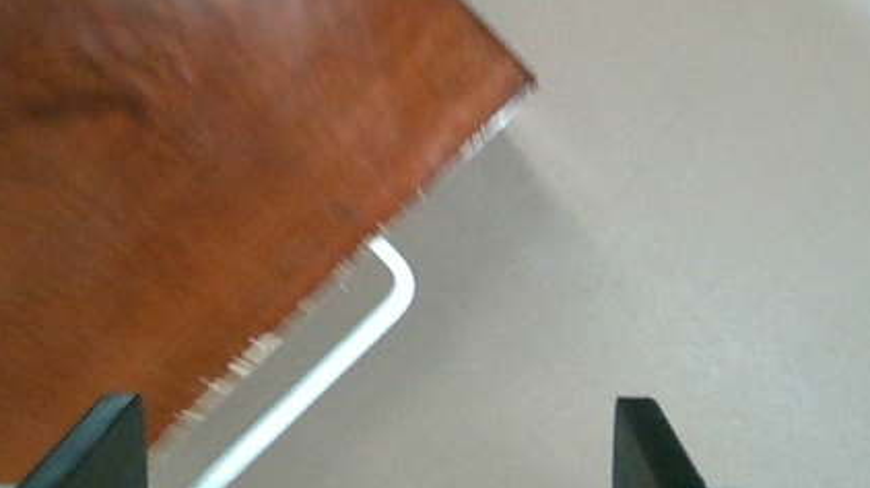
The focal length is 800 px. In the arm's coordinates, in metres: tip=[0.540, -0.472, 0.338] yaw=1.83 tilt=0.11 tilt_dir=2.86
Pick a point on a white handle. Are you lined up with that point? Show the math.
White handle: at (306, 386)
Spot straight below the gripper: (384, 236)
Offset right in the picture ~ -0.051 m
Offset up in the picture ~ -0.095 m
Picture right, in the arm's axes = (cos(yaw), sin(yaw)) = (cos(1.83), sin(1.83)) = (-0.256, 0.967)
Picture up, in the arm's axes = (-sin(yaw), cos(yaw)) = (-0.967, -0.256)
Move = offset right * picture right + offset up * picture up = -0.051 * (-0.256, 0.967) + (-0.095) * (-0.967, -0.256) = (0.105, -0.025) m
Target = tip + move = (0.540, -0.472) + (0.105, -0.025) = (0.645, -0.497) m
Distance to move = sqrt(0.105**2 + (-0.025)**2) = 0.108 m
Lined up (within 0.02 m)? 0.108 >= 0.02, so no
